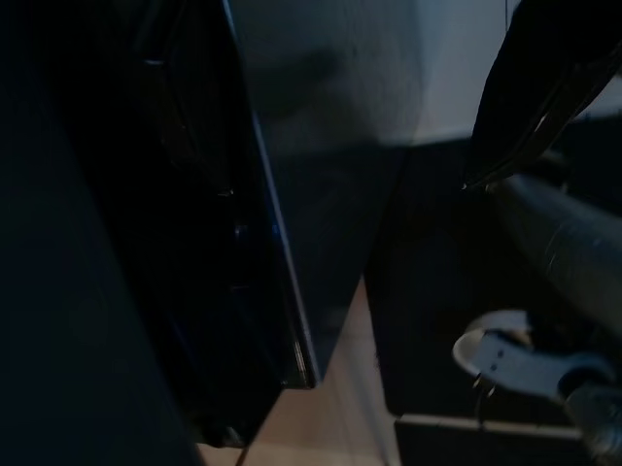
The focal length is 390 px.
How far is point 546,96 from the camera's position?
0.074 metres

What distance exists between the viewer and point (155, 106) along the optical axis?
0.077 m

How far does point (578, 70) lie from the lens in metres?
0.067

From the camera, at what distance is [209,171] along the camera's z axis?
3.74 inches
